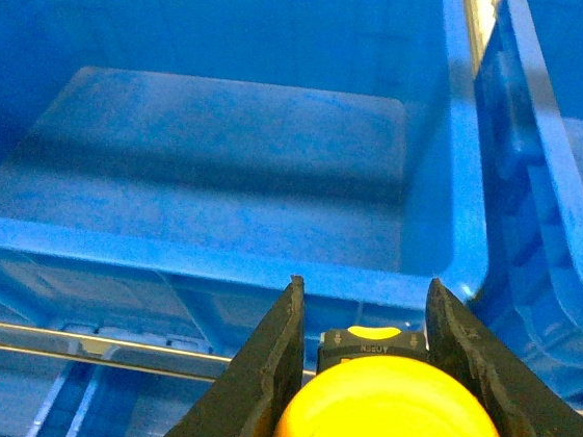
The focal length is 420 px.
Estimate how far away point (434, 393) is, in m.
0.07
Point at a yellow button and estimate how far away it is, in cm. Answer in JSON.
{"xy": [377, 408], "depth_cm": 6.4}
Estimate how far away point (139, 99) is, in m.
0.48
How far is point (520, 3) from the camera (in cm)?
32.4
